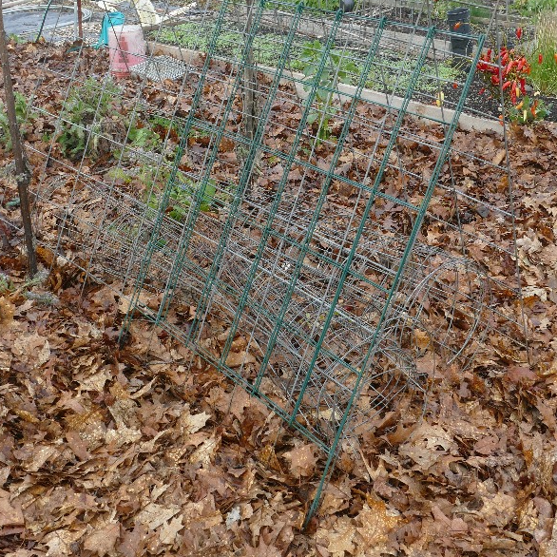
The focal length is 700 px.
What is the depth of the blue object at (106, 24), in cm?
590.2
